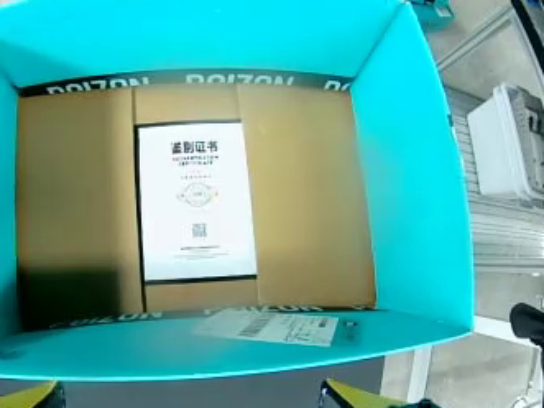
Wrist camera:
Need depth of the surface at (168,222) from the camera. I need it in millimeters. 336 millimeters
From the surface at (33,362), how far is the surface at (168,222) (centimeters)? 19.1 centimeters
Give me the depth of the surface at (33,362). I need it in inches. 6.9 inches
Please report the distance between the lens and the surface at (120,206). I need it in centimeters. 32.7 centimeters
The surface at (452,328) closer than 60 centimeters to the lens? Yes
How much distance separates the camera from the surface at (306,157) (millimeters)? 379 millimeters
